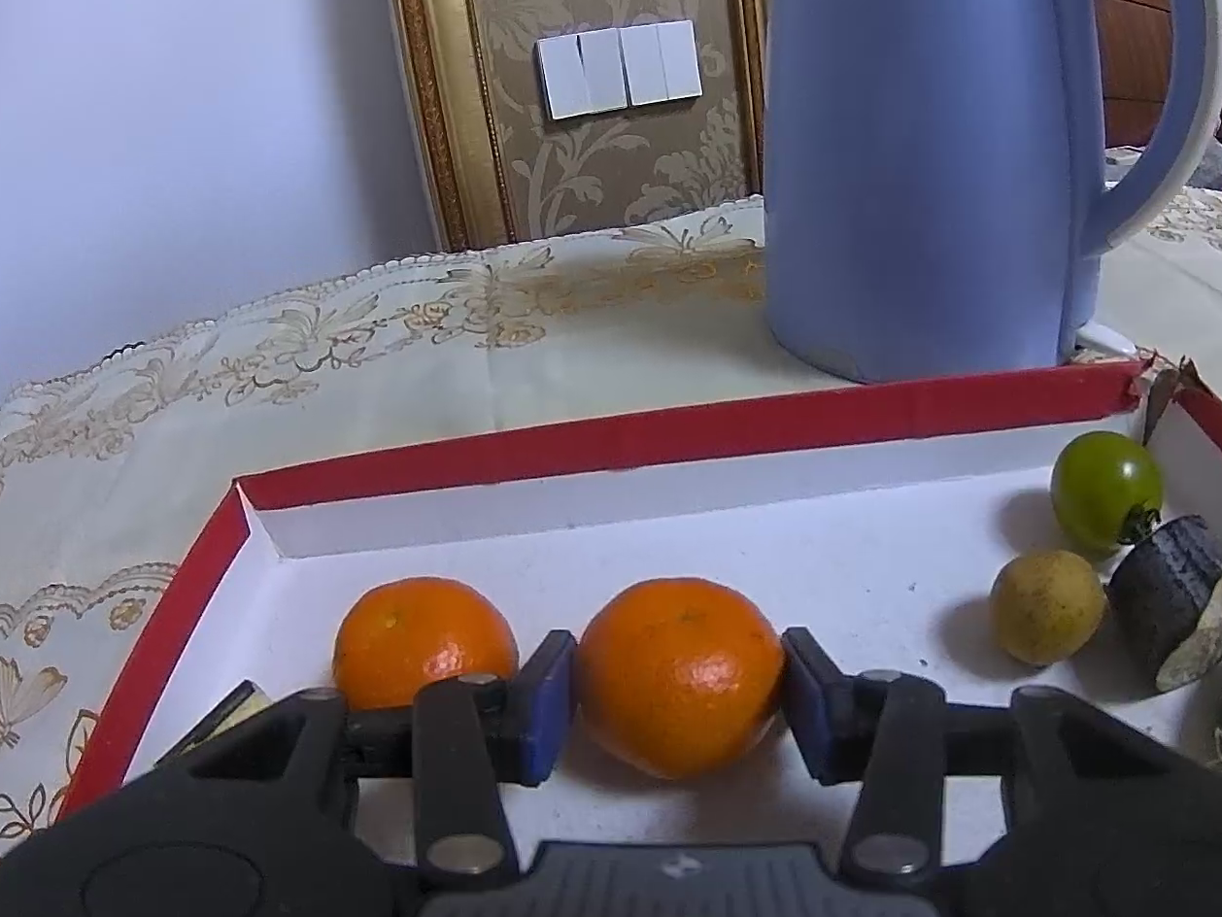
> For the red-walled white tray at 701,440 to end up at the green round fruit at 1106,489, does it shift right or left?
Right
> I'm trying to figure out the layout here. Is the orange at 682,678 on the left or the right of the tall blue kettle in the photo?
Left
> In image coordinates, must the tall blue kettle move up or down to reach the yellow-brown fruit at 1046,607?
Down
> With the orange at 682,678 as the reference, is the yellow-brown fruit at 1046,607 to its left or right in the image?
Right
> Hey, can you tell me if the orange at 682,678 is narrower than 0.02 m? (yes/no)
No
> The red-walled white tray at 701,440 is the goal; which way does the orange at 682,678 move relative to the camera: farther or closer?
Farther
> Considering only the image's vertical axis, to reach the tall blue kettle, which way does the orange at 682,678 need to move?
Up
